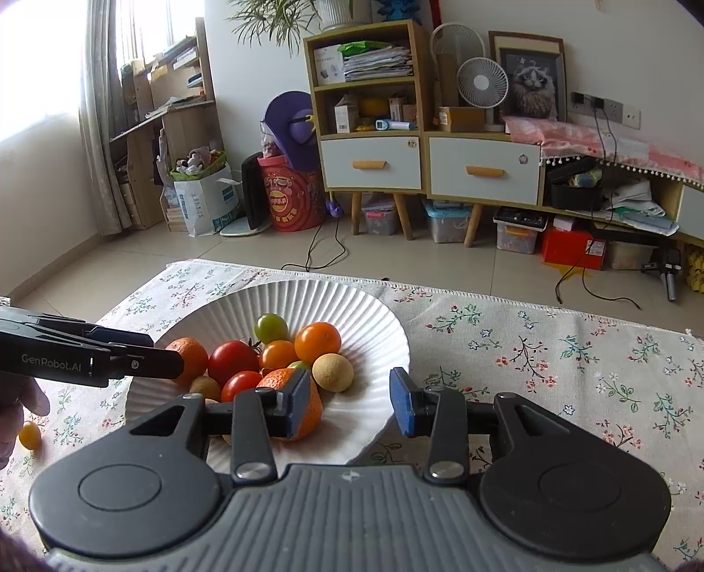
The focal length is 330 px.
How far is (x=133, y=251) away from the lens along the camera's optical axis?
1579mm

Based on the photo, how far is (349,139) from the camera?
102.5cm

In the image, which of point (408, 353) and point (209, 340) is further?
point (209, 340)

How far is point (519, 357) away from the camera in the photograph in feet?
0.788

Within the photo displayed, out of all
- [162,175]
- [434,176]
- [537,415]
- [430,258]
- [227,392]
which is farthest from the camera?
[162,175]

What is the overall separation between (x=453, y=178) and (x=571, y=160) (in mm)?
394

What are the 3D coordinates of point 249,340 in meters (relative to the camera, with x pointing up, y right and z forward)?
(-0.036, -0.086, 0.271)

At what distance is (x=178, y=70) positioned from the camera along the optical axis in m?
1.468

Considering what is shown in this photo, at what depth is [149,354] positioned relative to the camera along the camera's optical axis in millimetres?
162

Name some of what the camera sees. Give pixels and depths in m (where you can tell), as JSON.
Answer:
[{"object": "white ribbed bowl", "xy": [370, 321], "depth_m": 0.244}, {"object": "floral tablecloth", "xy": [572, 352], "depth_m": 0.229}, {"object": "small yellow tomato", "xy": [30, 436]}]

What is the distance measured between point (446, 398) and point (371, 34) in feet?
3.780

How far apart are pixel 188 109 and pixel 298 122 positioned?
30.75 inches

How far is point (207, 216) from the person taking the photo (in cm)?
147.7

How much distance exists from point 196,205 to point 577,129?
162.0cm

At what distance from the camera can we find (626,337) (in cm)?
22.6

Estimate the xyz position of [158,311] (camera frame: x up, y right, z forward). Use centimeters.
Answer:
(-1.6, -24.2, 36.6)

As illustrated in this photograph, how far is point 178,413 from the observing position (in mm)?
78

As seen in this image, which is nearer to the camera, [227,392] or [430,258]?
[227,392]
